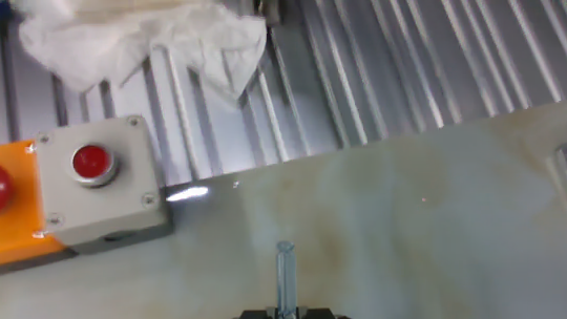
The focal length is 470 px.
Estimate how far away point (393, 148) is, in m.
0.441
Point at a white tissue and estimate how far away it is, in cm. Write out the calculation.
Position in the image: (92, 52)
Edge pixels: (21, 41), (263, 53)
Size in pixels = sqrt((263 - 21)**2 + (53 - 41)**2) = 242 px
True size ~ 21.5 cm
Distance from the camera = focal length * true size / size in pixels = 470 * 21.5 / 242 = 41.8 cm
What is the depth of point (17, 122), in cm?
40.4
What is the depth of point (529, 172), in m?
0.451
